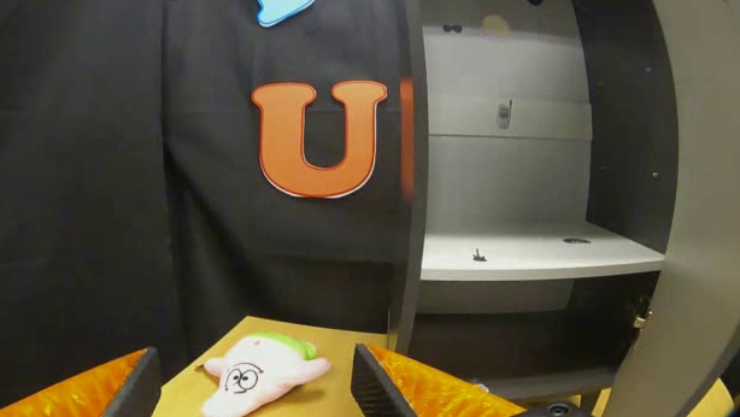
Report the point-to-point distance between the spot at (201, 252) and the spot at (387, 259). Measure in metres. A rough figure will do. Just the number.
0.46

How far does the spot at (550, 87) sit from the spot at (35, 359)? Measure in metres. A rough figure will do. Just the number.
1.25

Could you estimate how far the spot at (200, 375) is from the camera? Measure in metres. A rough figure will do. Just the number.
0.60

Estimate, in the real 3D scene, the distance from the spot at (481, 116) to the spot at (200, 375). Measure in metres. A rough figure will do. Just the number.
0.73

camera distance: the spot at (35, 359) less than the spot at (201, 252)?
Yes

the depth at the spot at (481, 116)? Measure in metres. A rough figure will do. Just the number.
0.65

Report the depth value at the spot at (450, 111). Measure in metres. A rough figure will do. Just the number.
0.65

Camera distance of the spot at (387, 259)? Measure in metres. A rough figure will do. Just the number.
0.85

